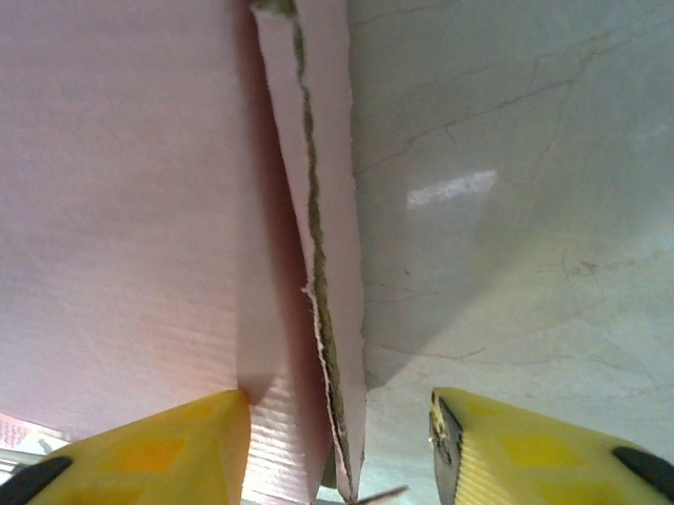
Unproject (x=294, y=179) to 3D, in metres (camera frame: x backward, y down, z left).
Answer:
(-0.075, -0.013, 0.007)

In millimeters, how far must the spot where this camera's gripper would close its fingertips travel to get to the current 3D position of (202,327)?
39

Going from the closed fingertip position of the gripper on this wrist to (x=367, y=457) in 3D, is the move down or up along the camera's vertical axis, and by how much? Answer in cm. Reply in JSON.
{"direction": "down", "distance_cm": 5.1}

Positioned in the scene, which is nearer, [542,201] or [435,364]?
[542,201]

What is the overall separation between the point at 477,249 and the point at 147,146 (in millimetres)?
73

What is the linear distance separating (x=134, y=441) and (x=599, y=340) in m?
0.101

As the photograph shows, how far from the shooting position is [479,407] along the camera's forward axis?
0.079 metres

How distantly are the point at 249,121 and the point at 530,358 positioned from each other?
90 mm

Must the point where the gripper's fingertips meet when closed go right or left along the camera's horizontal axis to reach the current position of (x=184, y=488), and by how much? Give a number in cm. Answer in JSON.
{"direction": "left", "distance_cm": 2.3}

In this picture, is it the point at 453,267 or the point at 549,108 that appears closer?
the point at 549,108

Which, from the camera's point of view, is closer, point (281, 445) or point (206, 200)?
point (206, 200)

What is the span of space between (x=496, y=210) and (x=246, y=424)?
2.82 inches

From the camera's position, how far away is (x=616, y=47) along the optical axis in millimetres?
61

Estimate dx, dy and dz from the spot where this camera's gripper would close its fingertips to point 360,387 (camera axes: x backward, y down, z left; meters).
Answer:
(-0.034, 0.006, -0.007)

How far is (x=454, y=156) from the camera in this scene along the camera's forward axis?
0.263ft

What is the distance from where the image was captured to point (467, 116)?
0.074m

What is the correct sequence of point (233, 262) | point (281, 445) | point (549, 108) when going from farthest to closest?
point (281, 445)
point (233, 262)
point (549, 108)

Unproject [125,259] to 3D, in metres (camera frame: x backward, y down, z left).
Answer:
(-0.100, 0.001, 0.050)

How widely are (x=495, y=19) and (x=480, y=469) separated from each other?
7.1 cm

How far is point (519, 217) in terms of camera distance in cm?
8.4

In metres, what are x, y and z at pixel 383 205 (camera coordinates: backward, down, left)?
(-0.093, -0.011, -0.012)

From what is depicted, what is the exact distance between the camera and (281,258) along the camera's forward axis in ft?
0.287

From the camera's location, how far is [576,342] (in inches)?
3.90

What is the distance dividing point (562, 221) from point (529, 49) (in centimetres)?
3.4

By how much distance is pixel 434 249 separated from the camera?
0.096m

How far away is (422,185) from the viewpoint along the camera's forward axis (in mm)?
86

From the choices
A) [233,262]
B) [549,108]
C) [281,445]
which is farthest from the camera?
[281,445]
